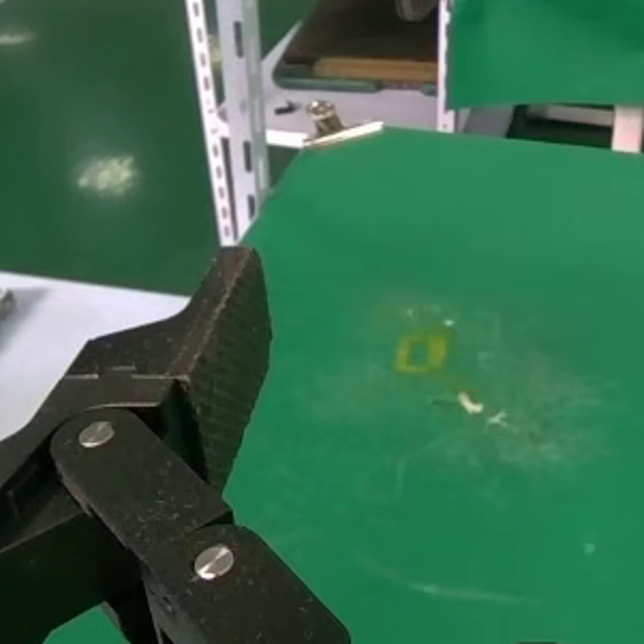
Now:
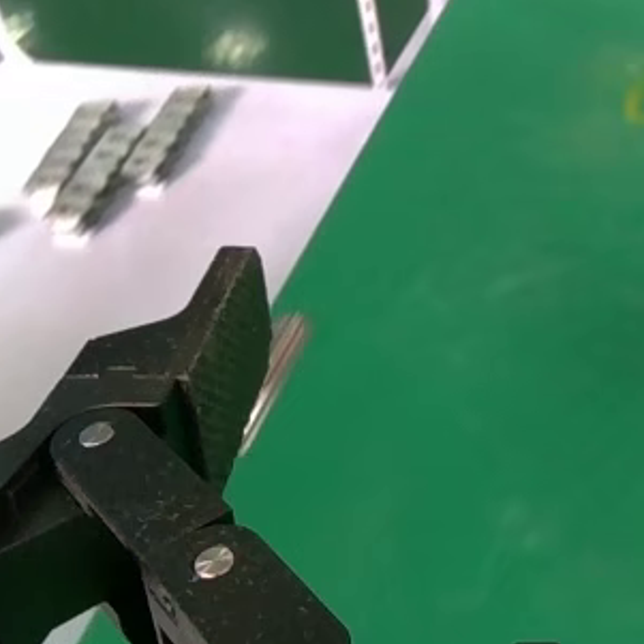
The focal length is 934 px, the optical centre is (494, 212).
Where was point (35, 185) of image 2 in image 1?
out of view
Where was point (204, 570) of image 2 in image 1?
on the gripper
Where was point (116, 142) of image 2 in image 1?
out of view
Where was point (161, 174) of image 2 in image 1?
out of view
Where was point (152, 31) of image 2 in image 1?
[0, 172]
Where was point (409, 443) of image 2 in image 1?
out of view
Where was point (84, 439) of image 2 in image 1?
on the gripper
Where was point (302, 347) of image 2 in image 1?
hidden
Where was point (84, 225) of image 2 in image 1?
out of view
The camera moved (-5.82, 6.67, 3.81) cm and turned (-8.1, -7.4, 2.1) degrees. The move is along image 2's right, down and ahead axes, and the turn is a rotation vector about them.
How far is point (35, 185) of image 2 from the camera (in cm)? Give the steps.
Same point in image 1: out of view, so can't triangulate
Depth by eye ≈ 65.2 cm
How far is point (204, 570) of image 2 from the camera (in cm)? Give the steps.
Same point in image 1: it moves with the camera, so can't triangulate
Depth by eye ≈ 8.6 cm
